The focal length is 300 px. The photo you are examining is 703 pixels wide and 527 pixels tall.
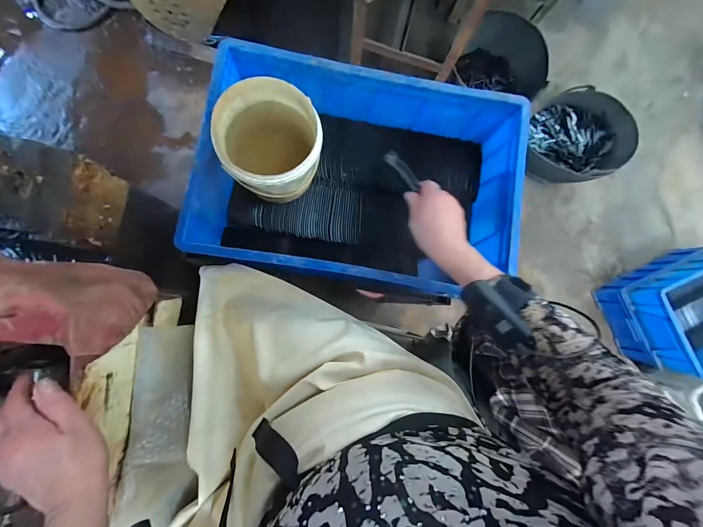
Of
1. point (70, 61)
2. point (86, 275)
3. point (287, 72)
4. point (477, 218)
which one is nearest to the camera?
point (86, 275)

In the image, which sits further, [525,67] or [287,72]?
[525,67]

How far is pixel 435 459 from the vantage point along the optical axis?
7.73 inches

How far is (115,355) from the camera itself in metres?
0.395

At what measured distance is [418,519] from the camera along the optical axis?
0.526 feet

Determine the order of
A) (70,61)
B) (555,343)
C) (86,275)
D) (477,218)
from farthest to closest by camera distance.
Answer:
(70,61), (477,218), (86,275), (555,343)

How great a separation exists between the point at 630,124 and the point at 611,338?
0.911 meters

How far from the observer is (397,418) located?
30.6cm

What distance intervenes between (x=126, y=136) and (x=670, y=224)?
2.446 meters

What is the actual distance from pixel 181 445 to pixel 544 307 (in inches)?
21.52

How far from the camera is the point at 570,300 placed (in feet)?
4.506

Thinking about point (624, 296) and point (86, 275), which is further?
point (624, 296)

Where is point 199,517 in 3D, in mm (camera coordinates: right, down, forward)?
(-239, 399, 471)

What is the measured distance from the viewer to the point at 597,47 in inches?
61.35

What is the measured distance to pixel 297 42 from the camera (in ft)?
3.761

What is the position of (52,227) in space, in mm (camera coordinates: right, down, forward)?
(-503, -61, 505)

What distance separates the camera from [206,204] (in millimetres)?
479

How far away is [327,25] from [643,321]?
5.471 ft

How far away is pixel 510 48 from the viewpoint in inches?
49.05

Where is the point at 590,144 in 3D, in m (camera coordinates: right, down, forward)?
(0.994, -0.495, 1.253)

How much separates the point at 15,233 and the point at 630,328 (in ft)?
6.291

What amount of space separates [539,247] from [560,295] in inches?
9.71

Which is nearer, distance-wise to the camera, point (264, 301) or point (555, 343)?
point (555, 343)
